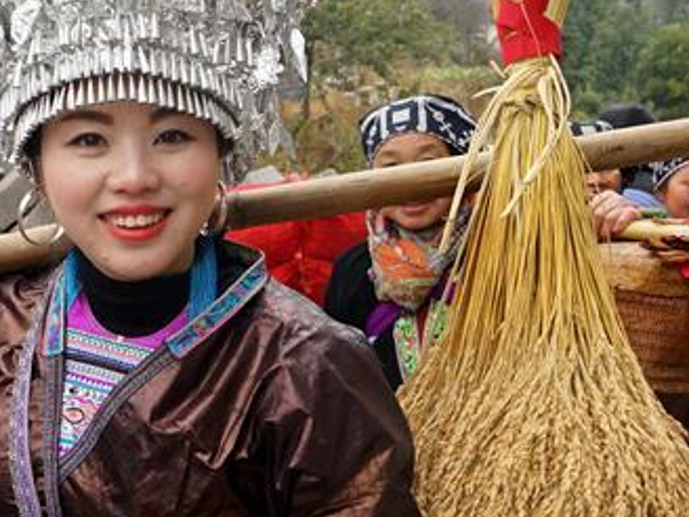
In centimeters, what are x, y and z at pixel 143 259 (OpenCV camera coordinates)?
(-27, 0, 156)

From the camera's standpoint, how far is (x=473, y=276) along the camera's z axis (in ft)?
6.55

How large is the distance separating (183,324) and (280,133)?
0.35 meters

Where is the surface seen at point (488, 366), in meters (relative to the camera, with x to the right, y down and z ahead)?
(0.22, 0.17, 1.93)

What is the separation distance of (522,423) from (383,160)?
1267 mm

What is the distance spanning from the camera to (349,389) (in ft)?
5.10

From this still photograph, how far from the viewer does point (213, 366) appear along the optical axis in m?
1.57

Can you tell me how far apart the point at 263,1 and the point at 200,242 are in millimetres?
360

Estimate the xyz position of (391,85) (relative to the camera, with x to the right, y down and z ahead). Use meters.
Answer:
(0.80, -3.17, 22.31)

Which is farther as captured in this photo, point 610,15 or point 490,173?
point 610,15

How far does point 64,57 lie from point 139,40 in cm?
11

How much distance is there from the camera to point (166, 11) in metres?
1.59

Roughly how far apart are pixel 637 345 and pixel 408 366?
55 cm

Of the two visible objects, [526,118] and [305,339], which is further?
[526,118]

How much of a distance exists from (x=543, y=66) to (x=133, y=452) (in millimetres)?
972

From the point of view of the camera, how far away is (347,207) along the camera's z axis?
189cm

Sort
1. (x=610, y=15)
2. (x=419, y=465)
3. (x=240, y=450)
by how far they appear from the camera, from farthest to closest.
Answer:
(x=610, y=15)
(x=419, y=465)
(x=240, y=450)

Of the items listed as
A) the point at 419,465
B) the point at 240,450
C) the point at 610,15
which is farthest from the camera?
the point at 610,15

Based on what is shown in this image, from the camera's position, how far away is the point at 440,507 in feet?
5.96

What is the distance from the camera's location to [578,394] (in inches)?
72.9

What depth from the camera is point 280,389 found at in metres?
1.55

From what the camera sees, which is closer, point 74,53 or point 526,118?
point 74,53

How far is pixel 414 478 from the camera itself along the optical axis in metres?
1.71
